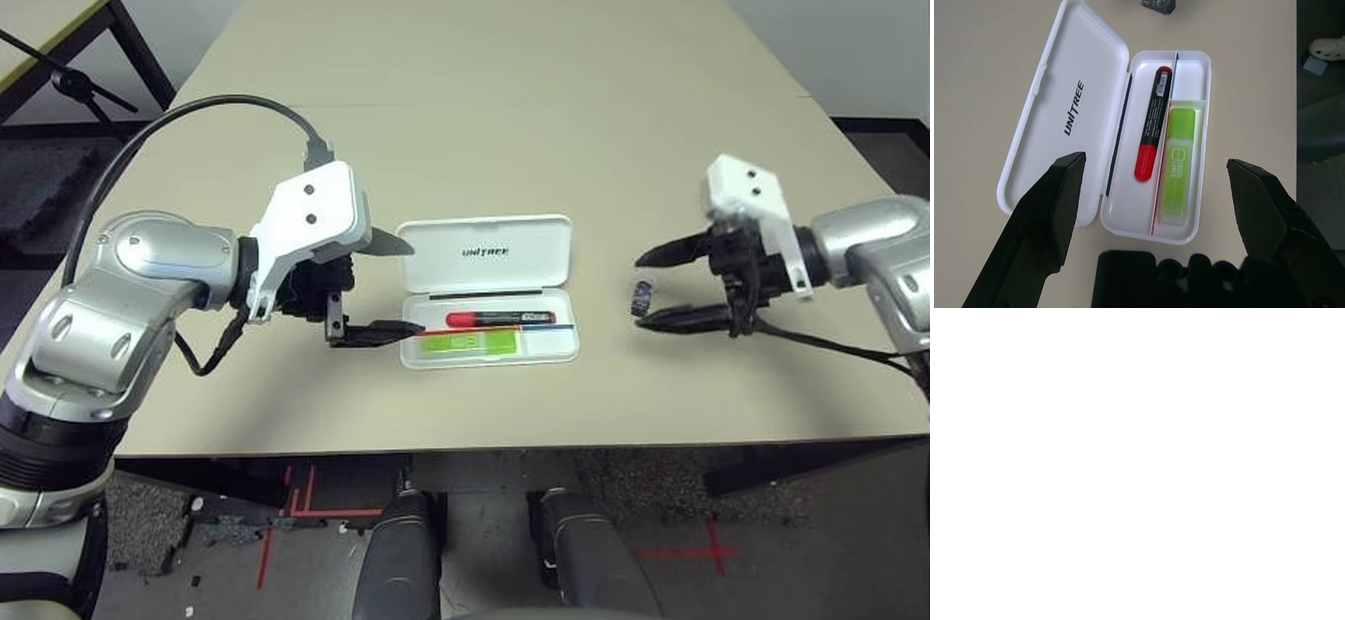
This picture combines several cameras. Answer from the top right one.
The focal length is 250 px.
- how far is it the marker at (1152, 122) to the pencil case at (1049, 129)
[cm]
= 9.7
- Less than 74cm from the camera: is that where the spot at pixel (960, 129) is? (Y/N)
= Y.
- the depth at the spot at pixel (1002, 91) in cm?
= 31.7
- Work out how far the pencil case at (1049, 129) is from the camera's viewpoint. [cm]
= 20.5
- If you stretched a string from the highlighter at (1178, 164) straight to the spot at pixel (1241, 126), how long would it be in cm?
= 7.4
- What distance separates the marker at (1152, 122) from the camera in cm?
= 24.9
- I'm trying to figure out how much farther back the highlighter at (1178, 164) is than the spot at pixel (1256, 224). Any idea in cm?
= 13.9
